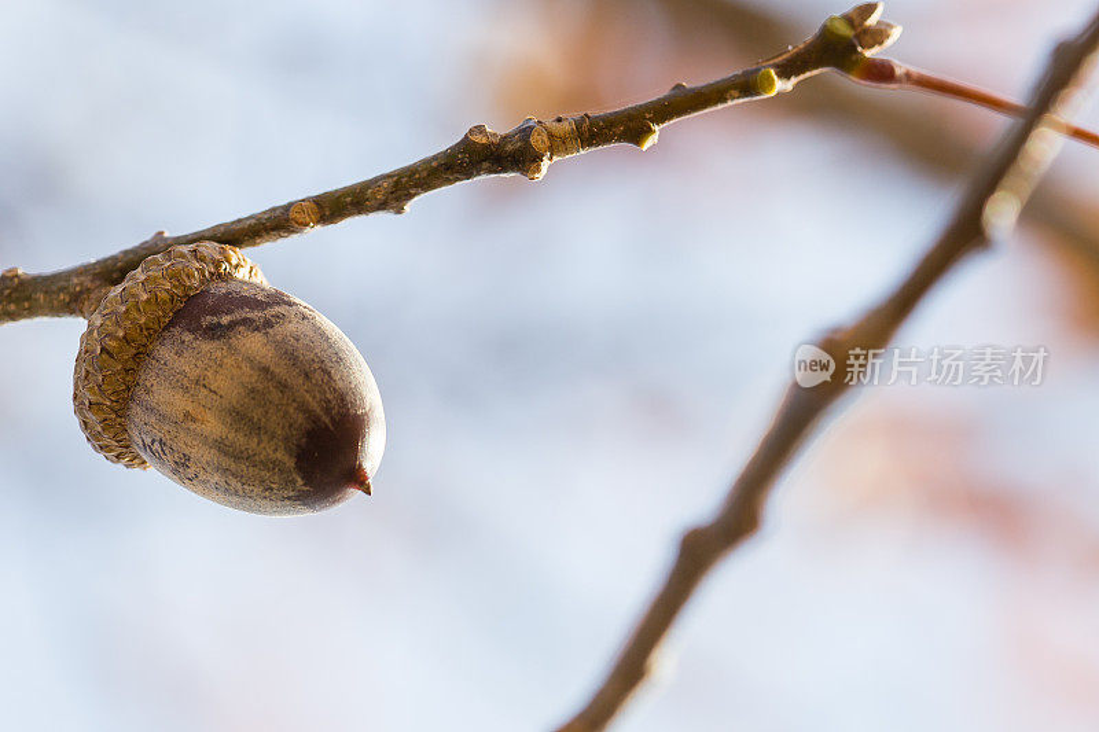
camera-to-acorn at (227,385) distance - 0.10 m
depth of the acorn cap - 0.11 m
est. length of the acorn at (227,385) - 0.02 m
